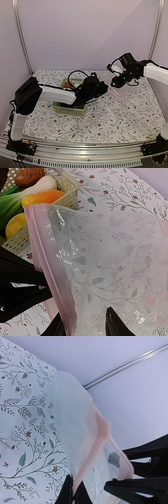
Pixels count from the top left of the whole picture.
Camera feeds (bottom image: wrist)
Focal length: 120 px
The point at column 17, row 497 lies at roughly 157 mm from the camera.
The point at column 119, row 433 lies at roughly 563 mm from the camera.
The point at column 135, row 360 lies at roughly 543 mm from the camera.
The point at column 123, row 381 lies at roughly 589 mm from the camera.
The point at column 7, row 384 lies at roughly 229 mm from the camera.
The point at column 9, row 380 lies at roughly 236 mm from the camera.
